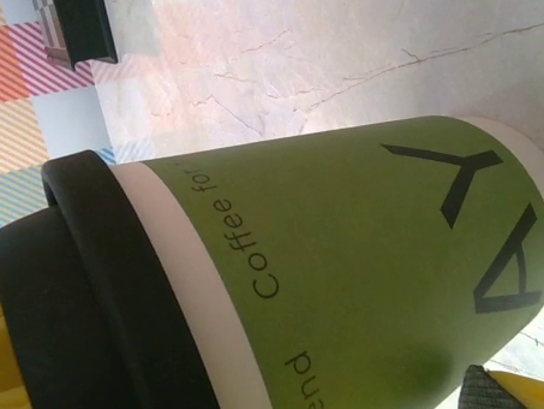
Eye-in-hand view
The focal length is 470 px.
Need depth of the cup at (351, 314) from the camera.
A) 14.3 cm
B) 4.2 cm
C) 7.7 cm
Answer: C
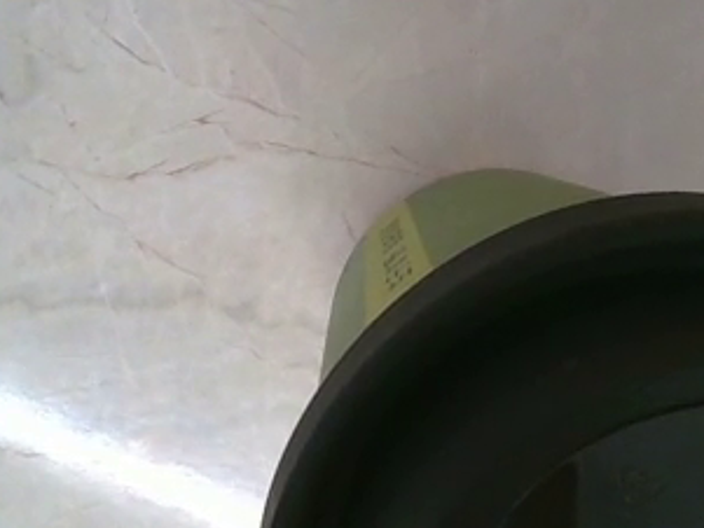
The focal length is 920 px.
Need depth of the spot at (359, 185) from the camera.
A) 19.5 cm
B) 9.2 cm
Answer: A
